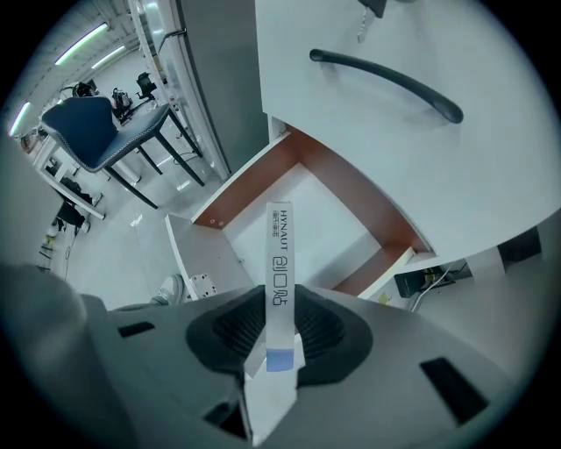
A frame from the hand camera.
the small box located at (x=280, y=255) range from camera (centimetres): 10
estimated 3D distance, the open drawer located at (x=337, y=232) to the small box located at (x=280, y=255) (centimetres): 20
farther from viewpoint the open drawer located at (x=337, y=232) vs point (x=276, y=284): open drawer located at (x=337, y=232)
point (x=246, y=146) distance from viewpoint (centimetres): 59
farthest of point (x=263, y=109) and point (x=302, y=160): point (x=302, y=160)
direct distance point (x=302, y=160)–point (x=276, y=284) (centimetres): 28
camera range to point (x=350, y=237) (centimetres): 26
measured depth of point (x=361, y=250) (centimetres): 24
